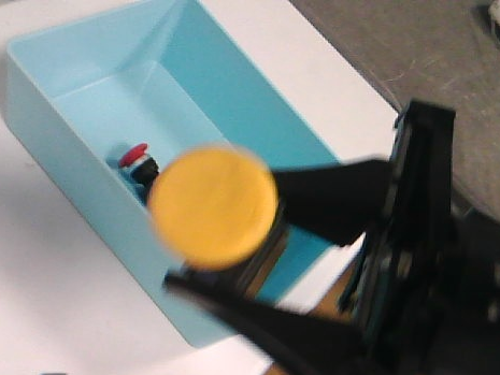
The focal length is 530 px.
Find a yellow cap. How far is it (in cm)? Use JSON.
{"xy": [214, 198], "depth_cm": 16.8}
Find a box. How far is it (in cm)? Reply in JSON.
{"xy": [150, 72], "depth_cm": 66.5}
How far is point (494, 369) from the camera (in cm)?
18.1
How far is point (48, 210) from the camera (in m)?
0.53
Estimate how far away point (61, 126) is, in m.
0.47
